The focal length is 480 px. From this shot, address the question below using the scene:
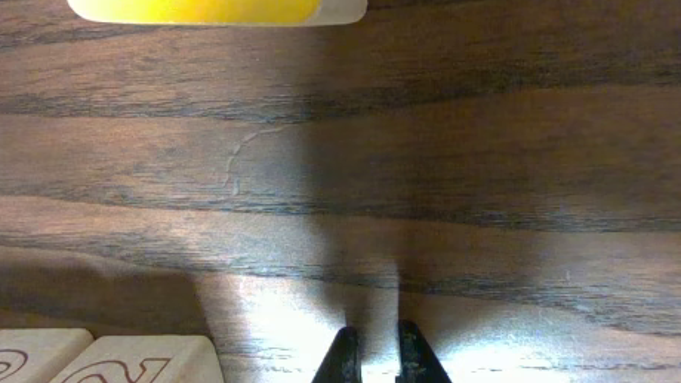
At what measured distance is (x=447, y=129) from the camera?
0.265ft

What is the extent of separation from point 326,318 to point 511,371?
1.51 inches

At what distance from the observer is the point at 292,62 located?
83mm

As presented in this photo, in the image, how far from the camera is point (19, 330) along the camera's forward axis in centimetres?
11.7

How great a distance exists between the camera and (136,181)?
9.7 cm

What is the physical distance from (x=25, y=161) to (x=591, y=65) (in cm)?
10.8

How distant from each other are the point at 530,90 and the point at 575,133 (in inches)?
0.40

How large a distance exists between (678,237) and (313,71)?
68 millimetres

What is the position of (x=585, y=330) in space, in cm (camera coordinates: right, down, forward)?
(4.6, 2.6, 8.7)

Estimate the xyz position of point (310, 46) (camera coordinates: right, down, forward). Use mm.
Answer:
(-5, -24, 81)

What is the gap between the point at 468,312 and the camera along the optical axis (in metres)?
0.09

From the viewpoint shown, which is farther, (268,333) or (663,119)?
(268,333)

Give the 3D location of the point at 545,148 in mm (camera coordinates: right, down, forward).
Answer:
(34, -7, 78)

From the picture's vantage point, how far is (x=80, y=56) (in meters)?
0.09

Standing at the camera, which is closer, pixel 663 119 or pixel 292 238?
pixel 663 119

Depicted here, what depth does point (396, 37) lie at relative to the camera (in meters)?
0.08

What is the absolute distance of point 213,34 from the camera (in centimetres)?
8.4

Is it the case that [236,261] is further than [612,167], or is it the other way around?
[236,261]

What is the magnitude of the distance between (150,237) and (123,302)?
19mm

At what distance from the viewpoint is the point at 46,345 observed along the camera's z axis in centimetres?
10.8

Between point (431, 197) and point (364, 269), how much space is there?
0.78 inches
